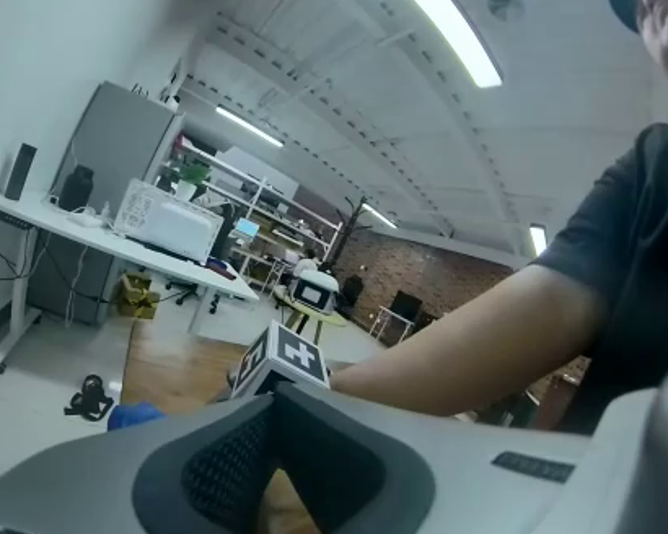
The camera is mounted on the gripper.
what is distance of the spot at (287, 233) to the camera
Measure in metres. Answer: 4.63 m
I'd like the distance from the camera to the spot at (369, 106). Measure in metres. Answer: 2.65 m
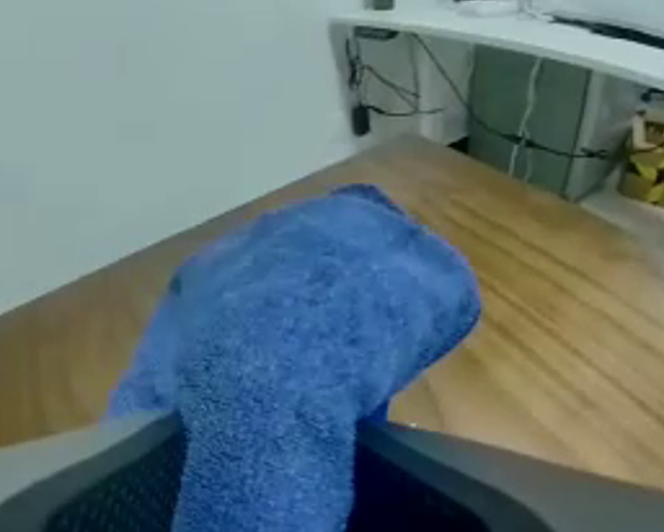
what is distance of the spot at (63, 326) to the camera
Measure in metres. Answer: 0.29 m
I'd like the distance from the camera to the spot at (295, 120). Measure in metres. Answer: 1.17 m
